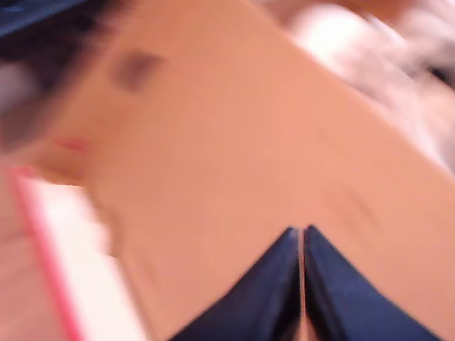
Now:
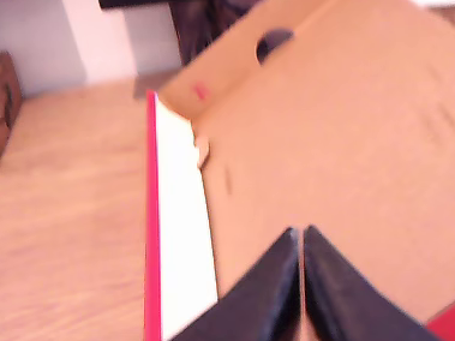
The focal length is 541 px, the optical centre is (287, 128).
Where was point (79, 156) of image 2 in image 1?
out of view
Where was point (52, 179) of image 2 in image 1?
out of view
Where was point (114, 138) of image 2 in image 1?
[0, 222]
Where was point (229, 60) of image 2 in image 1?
[100, 110]
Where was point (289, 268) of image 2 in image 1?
on the gripper
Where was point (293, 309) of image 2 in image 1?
on the gripper
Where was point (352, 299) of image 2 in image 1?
on the gripper
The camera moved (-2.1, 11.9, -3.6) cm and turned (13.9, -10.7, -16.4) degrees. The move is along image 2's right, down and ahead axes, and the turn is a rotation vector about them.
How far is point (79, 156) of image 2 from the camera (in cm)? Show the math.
Match in image 1: out of view, so can't triangulate
Depth: about 47.4 cm
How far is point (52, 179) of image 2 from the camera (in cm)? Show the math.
Match in image 1: out of view, so can't triangulate
Depth: about 44.4 cm
